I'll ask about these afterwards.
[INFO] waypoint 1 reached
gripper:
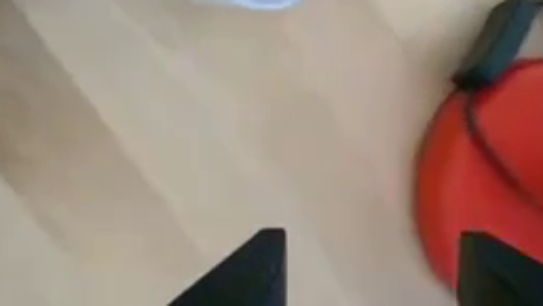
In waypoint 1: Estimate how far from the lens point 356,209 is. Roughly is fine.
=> Around 35 cm.
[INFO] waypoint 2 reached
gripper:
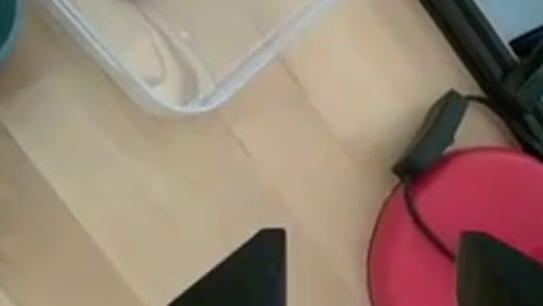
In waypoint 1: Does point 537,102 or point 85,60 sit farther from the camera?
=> Probably point 537,102.
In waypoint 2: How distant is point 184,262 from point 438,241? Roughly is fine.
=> My estimate is 14 cm.
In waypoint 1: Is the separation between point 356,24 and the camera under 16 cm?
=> no
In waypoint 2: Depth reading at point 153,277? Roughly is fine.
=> The camera is 36 cm from point 153,277.
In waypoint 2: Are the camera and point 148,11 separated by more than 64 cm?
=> no
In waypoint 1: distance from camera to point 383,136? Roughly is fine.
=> The depth is 36 cm.
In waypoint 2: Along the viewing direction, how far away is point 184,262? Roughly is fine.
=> The depth is 37 cm.
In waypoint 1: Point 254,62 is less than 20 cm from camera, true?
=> no
